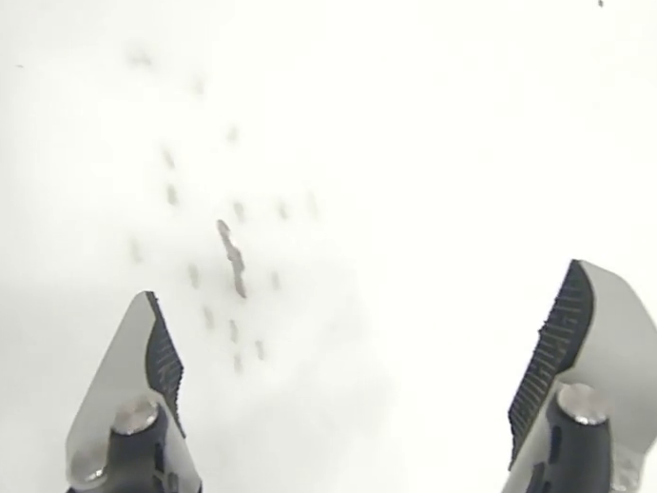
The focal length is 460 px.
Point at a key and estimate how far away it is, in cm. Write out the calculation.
Pixel: (231, 259)
Opposite edges: (222, 219), (246, 296)
Span in the image = √((246 − 222)² + (296 − 219)²) = 81 px
True span ≈ 3.1 cm
Depth = focal length × true span ÷ span in the image = 460 × 3.1 ÷ 81 = 17.6 cm
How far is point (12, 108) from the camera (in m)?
0.15
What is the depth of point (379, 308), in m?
0.20
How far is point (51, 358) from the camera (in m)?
0.15
